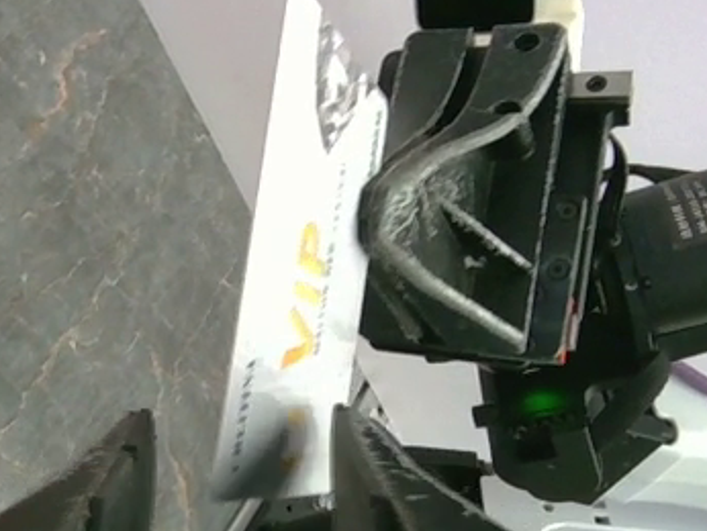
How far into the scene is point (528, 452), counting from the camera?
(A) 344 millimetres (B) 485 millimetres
A
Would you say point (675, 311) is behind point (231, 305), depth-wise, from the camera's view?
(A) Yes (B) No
B
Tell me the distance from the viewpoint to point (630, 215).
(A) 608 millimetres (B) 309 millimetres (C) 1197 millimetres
B
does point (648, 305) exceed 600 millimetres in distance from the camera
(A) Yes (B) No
B
